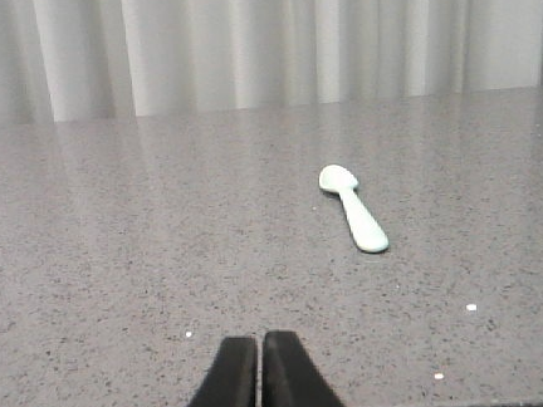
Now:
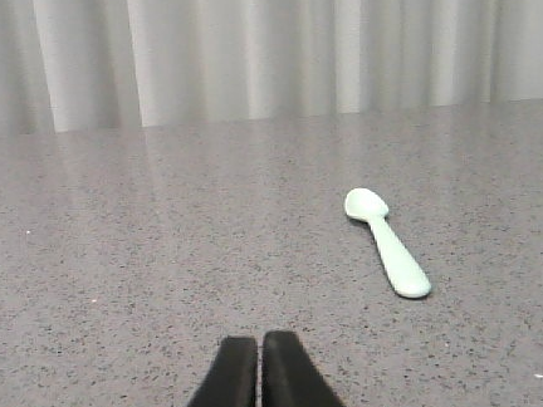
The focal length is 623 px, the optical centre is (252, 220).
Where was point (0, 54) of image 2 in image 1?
[1, 49]
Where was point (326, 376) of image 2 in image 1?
[295, 311]
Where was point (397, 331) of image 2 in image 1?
[357, 277]
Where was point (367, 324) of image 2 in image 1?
[332, 273]
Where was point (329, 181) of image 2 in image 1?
[307, 161]
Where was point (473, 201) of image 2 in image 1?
[433, 176]
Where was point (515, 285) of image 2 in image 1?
[462, 241]
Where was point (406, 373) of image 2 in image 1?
[362, 307]
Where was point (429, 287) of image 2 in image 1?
[387, 243]
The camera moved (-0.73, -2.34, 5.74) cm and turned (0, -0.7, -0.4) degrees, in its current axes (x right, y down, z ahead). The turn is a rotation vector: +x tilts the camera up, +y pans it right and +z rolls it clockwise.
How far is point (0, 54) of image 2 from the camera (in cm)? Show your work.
Match in image 1: (1, 49)
Lens distortion: small
Corrected for the turn = (1, 49) rotated by (0, 0.7, 0.4) degrees = (11, 48)
Disparity in x = 11 - 0 = 11 px
Pixels from centre = 11 - 252 = -241 px
Depth = (focal length * move right - pixels from centre * move ahead) / disparity = (623 * (-0.73) - (-241) * 5.74) / 11 = (-454.79 - (-1383.34)) / 11 = 928.55 / 11 = 84.4 cm
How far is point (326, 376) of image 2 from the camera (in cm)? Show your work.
Match in image 1: (295, 311)
Lens distortion: small
Corrected for the turn = (295, 311) rotated by (0, 0.7, 0.4) degrees = (302, 311)
Disparity in y = 311 - 376 = -65 px
Pixels from centre = 311 - 220 = 91 px
Depth = (focal length * move down - pixels from centre * move ahead) / disparity = (623 * (-2.34) - 91 * 5.74) / (-65) = (-1457.82 - 522.34) / (-65) = -1980.16 / (-65) = 30.5 cm
